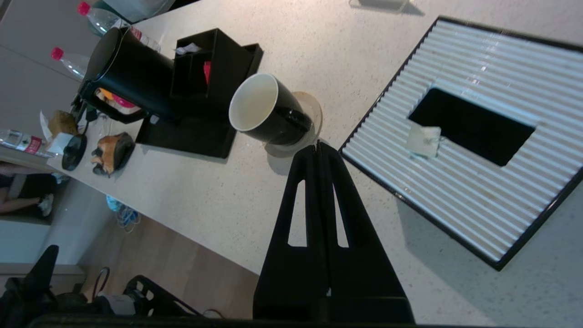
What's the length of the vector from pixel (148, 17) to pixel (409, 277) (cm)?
131.7 centimetres
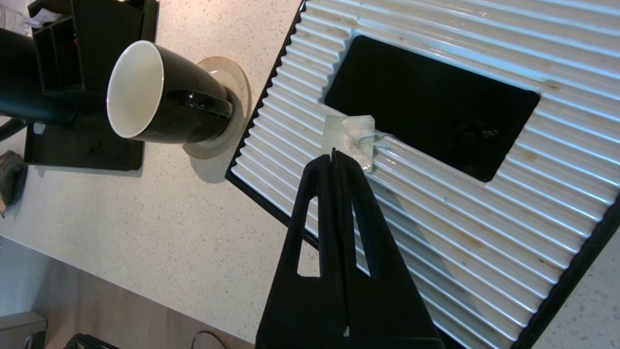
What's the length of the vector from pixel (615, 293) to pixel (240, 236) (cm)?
29.7 centimetres
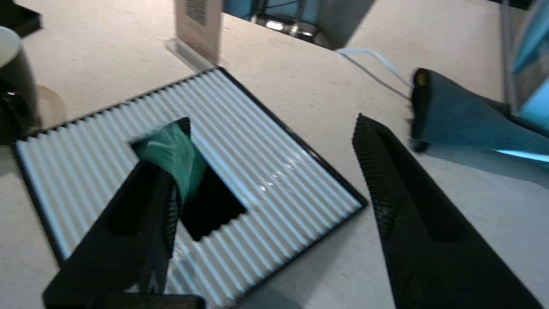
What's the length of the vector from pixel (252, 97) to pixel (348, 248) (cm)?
18.4 centimetres
